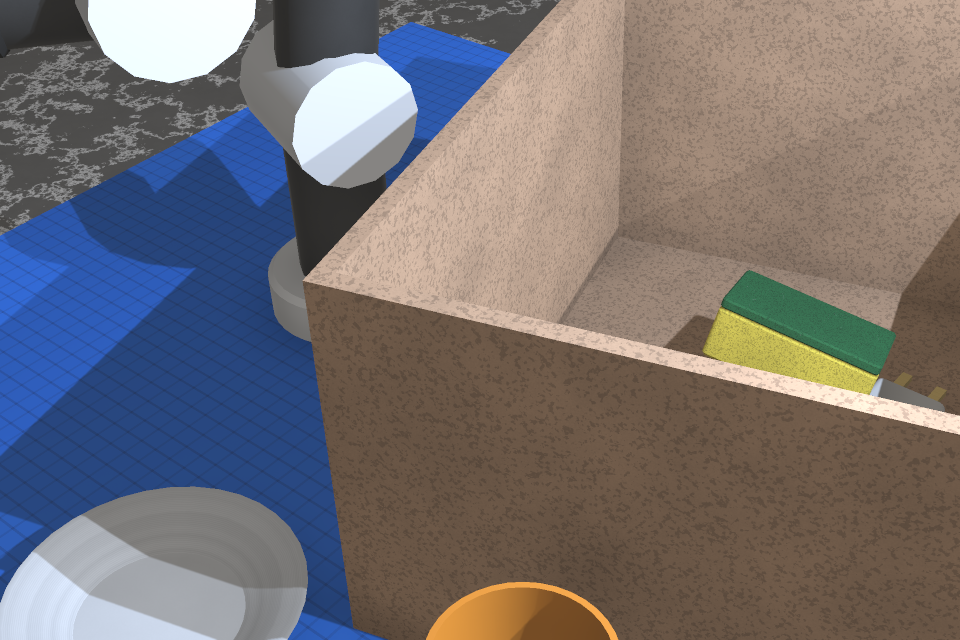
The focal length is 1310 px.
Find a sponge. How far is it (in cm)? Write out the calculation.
Position in the image: (796, 336)
Endpoints: (719, 309), (877, 377)
Span in pixels = √((877 − 719)² + (377 − 309)²) = 172 px
Physical span ≈ 9.5 cm
Distance from the camera = focal length × physical span / span in pixels = 1310 × 9.5 / 172 = 72.4 cm
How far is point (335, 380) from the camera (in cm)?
57.4
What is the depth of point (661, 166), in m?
0.91
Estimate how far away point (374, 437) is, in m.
0.59
